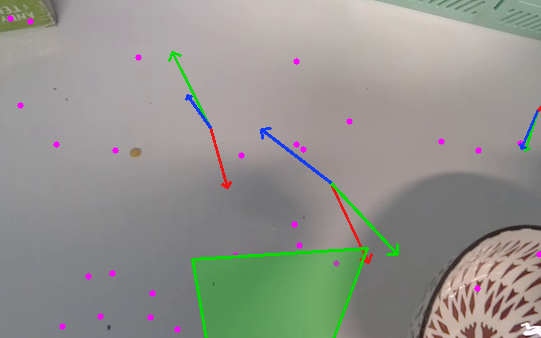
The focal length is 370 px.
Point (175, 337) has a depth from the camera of 17.0 centimetres.
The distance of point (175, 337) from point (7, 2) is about 14.8 centimetres.
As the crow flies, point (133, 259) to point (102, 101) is 7.0 centimetres.
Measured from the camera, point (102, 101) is 19.5 centimetres away.
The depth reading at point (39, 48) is 19.9 centimetres.
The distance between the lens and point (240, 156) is 19.3 centimetres.
